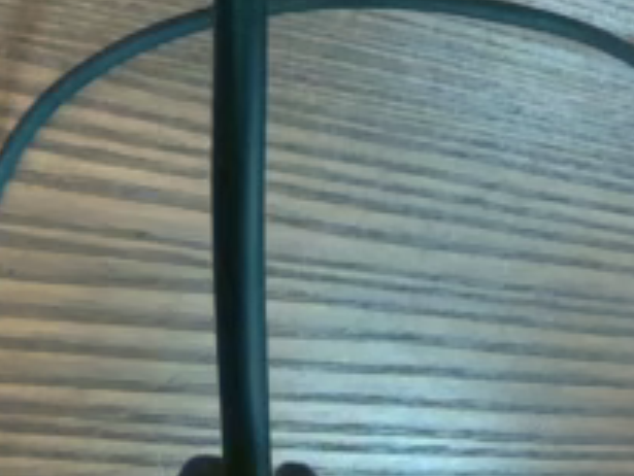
Report the depth value at the spot at pixel (459, 211). Report lengths in millimetres.
=> 246
I'd like the distance from the camera to the spot at pixel (459, 366). Report lengths in millimetres.
=> 266
Compare the spot at pixel (443, 156) with the spot at pixel (193, 66): which one is closer to the camera?
=> spot at pixel (193, 66)
At what distance from the camera does the spot at pixel (548, 137) appear in millimetres?
=> 249
Range to the spot at pixel (97, 140) in millimetres?
=> 201
How far into the scene is the spot at pixel (41, 409), counting from the camera in millimetres?
=> 220
